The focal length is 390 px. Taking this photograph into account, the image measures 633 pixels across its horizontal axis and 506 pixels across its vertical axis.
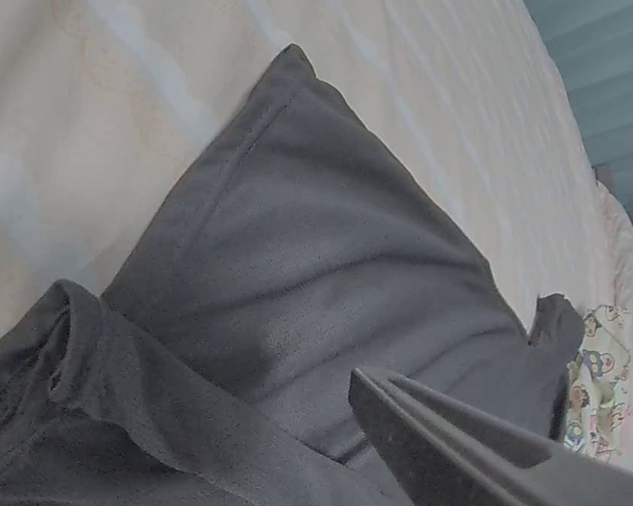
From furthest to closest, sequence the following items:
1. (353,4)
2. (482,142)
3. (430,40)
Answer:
1. (482,142)
2. (430,40)
3. (353,4)

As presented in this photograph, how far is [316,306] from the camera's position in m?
0.176

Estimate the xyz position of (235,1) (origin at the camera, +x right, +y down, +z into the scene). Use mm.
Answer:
(-32, -124, 167)

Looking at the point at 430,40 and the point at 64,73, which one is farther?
the point at 430,40

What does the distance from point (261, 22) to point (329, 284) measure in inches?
5.27

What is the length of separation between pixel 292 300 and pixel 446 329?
147mm

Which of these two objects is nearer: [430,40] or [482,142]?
[430,40]

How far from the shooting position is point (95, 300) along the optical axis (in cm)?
10.0

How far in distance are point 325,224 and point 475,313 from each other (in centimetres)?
18.1

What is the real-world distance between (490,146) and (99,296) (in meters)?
0.412

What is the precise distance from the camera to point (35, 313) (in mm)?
88

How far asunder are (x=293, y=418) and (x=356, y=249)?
8.2 centimetres

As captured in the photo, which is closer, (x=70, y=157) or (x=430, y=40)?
(x=70, y=157)

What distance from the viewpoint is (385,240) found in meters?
0.215

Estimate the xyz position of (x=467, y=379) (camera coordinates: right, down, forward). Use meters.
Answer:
(0.116, 0.094, 0.299)

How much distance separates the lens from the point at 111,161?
11.6 cm

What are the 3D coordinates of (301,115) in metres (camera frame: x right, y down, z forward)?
(-0.005, -0.063, 0.179)

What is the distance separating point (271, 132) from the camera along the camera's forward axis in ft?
0.549

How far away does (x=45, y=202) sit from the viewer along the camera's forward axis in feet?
0.322

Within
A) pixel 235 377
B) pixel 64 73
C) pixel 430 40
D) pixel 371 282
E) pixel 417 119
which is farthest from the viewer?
pixel 430 40

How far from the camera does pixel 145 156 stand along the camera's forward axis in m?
0.126

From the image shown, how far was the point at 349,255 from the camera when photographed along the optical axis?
0.631ft

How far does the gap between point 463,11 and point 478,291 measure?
14.20 inches
